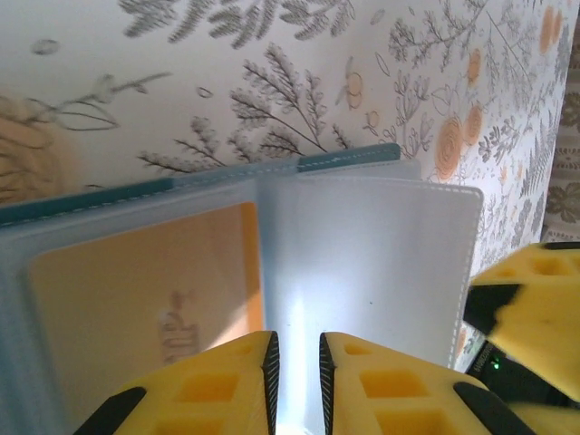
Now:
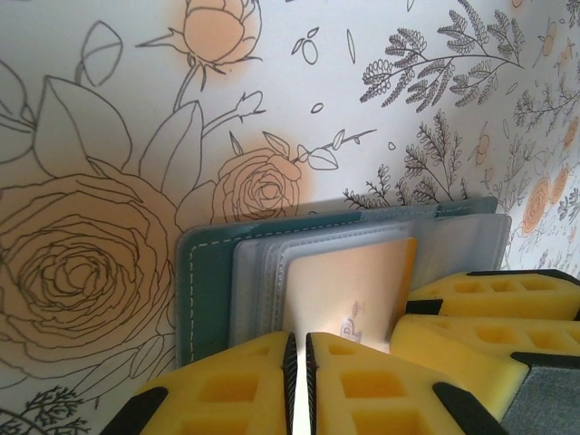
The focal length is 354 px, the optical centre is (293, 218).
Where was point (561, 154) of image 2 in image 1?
[467, 91]
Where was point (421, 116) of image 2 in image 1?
[244, 53]
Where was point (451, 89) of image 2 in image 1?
[284, 18]
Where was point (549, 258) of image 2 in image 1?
[483, 203]
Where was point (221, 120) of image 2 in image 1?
out of view
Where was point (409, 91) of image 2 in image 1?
[211, 21]
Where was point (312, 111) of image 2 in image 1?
[35, 51]
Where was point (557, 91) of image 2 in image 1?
[443, 19]
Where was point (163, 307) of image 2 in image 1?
out of view
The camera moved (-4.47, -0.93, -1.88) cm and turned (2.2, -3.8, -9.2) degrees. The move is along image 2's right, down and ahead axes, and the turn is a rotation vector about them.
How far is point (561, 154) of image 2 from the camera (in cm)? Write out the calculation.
Match in image 1: (467, 91)
Lens distortion: small
Without the rotation = (467, 91) rotated by (-2.2, 3.8, 9.2) degrees = (513, 134)
Parallax in x = 513 - 561 = -48 px
Pixels from centre = 513 - 293 = 220 px
Depth = (focal length * move right - pixels from centre * move ahead) / parallax = (354 * (-4.47) - 220 * (-1.88)) / (-48) = (-1582.38 - (-413.6)) / (-48) = -1168.78 / (-48) = 24.3 cm
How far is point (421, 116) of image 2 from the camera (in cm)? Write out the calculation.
Match in image 1: (244, 53)
Lens distortion: small
Without the rotation = (244, 53) rotated by (-2.2, 3.8, 9.2) degrees = (294, 66)
Parallax in x = 294 - 421 = -127 px
Pixels from centre = 294 - 293 = 1 px
Depth = (focal length * move right - pixels from centre * move ahead) / parallax = (354 * (-4.47) - 1 * (-1.88)) / (-127) = (-1582.38 - (-1.88)) / (-127) = -1580.5 / (-127) = 12.4 cm
